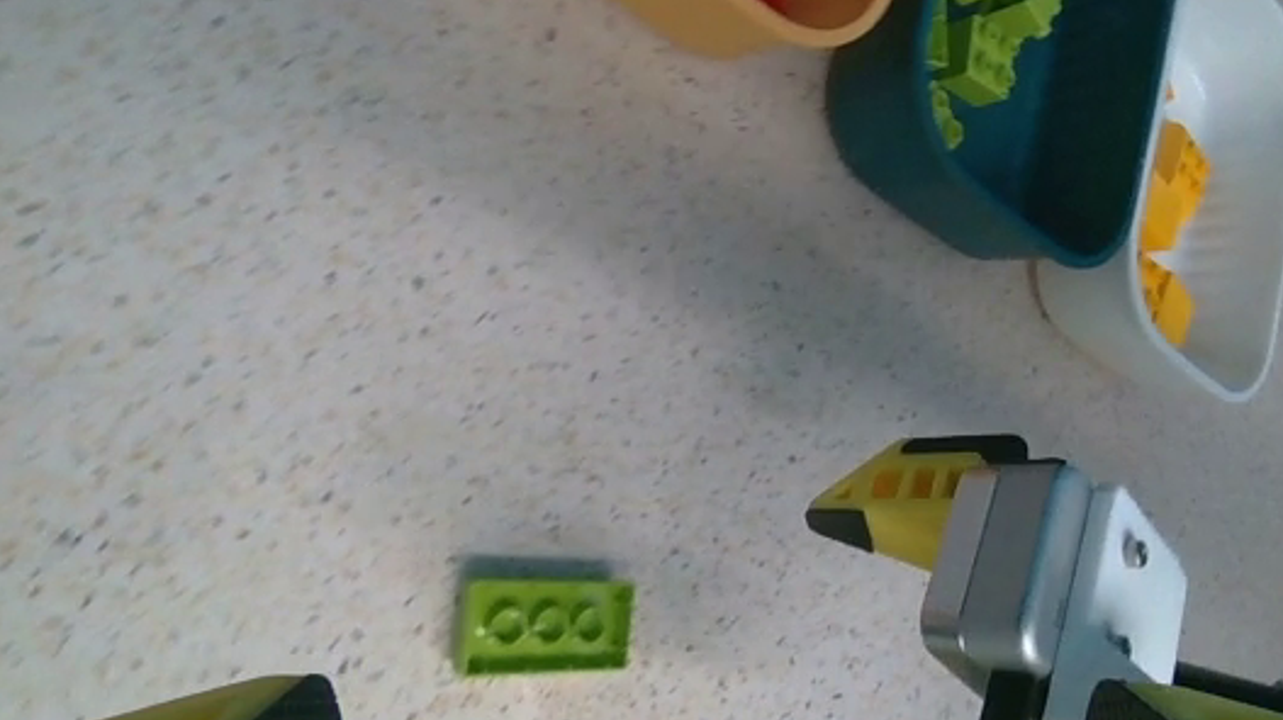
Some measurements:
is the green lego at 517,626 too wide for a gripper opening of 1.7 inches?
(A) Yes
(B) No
B
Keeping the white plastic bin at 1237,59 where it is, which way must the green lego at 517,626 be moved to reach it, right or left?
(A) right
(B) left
A
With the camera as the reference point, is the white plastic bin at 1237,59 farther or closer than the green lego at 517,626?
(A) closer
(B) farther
B
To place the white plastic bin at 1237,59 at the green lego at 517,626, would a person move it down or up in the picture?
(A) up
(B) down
B
